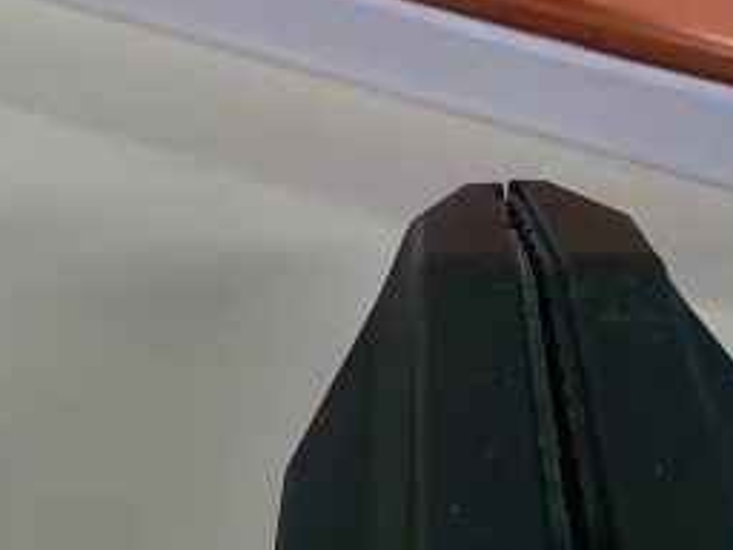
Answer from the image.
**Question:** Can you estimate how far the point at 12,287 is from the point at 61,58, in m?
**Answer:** From the point at 61,58 to the point at 12,287 it is 0.036 metres.

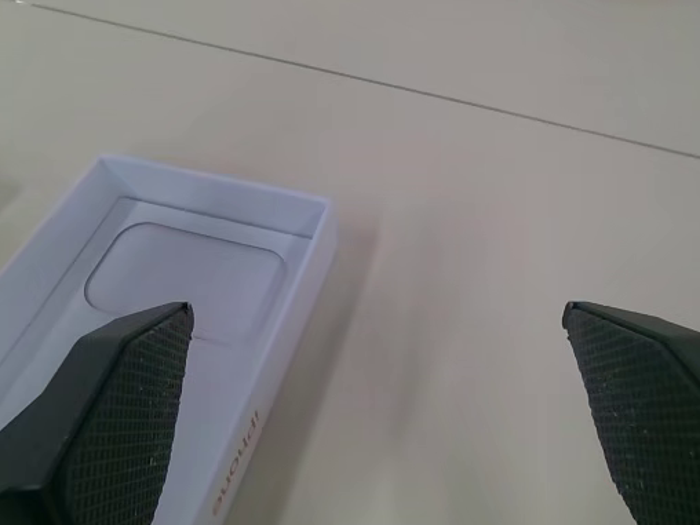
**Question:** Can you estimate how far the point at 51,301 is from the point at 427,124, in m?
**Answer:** From the point at 427,124 to the point at 51,301 it is 0.186 metres.

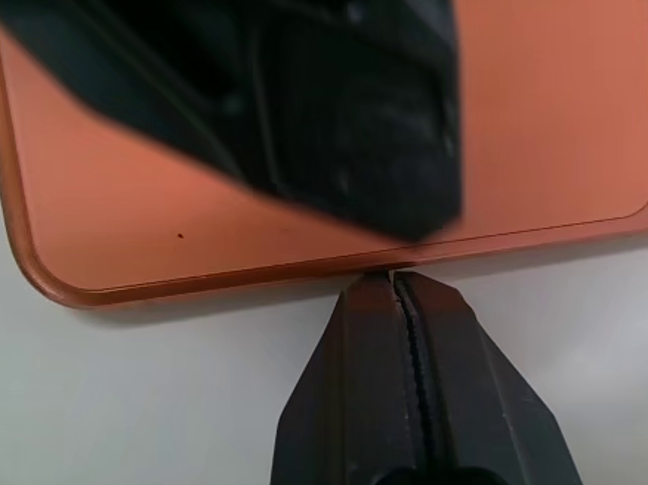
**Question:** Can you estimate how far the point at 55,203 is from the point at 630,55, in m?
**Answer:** From the point at 630,55 to the point at 55,203 it is 0.097 metres.

